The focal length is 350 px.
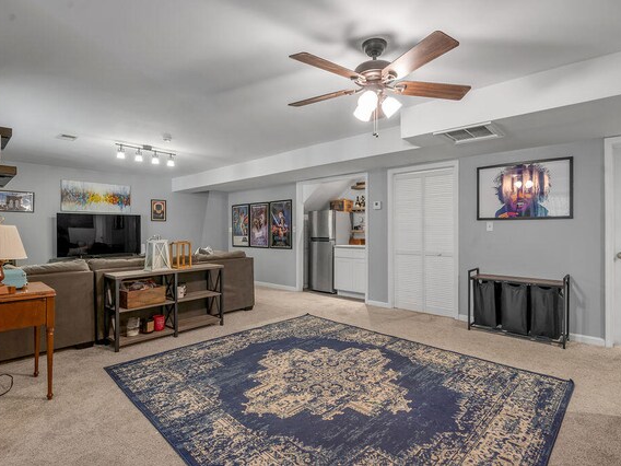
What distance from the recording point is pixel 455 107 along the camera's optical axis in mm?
3151

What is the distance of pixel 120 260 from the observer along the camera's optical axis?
3931mm

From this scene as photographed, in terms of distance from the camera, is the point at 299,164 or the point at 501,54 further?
the point at 299,164

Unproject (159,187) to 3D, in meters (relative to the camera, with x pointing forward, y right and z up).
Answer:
(7.83, -3.29, 0.99)

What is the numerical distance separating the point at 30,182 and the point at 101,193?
1086 mm

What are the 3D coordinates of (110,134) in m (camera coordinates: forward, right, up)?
(4.50, -2.48, 1.23)

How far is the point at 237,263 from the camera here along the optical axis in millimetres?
4981

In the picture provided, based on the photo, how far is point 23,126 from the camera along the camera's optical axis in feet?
13.6

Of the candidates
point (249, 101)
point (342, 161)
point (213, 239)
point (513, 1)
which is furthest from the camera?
point (213, 239)

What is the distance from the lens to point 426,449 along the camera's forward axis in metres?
1.87

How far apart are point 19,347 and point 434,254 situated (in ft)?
15.1

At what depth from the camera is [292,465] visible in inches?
69.2

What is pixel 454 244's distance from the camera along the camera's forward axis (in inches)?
178

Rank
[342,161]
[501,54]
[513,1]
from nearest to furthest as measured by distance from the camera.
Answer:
[513,1]
[501,54]
[342,161]

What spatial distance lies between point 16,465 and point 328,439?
1564mm

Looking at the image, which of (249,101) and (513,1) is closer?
(513,1)

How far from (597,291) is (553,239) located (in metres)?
0.65

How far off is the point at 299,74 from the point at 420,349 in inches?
105

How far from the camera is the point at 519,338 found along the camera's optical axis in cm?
369

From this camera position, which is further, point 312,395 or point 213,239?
point 213,239

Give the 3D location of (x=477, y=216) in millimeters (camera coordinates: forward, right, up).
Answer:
(4305, 2056, 209)

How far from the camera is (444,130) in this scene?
3241 millimetres

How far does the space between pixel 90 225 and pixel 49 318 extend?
4.76 meters
